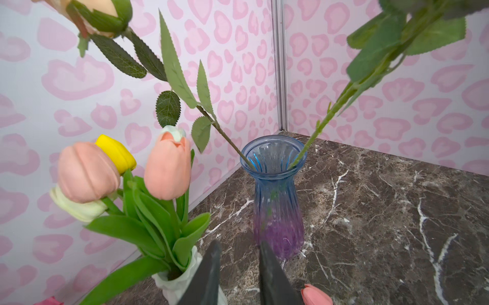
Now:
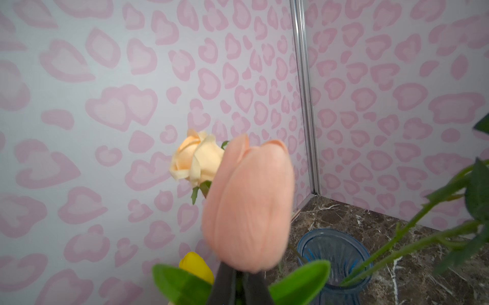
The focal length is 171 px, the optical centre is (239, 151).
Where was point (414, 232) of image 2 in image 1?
[361, 155]
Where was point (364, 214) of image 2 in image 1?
[322, 143]
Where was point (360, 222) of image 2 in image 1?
[317, 150]
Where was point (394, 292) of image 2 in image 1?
[333, 198]
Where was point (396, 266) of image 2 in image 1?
[339, 180]
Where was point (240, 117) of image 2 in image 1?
[195, 28]
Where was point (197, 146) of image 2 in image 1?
moved
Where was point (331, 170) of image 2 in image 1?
[298, 105]
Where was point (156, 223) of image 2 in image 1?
hidden
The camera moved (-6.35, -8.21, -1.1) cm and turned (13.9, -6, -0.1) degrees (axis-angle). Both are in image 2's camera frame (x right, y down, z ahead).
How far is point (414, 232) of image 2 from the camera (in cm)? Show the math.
Match in image 1: (361, 155)
Lens distortion: small, but non-square pixels can throw off triangulation
Estimated depth ≈ 49.3 cm
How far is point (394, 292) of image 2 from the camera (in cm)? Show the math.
Match in image 1: (333, 198)
Lens distortion: small, but non-square pixels can throw off triangulation
Estimated depth ≈ 38.1 cm
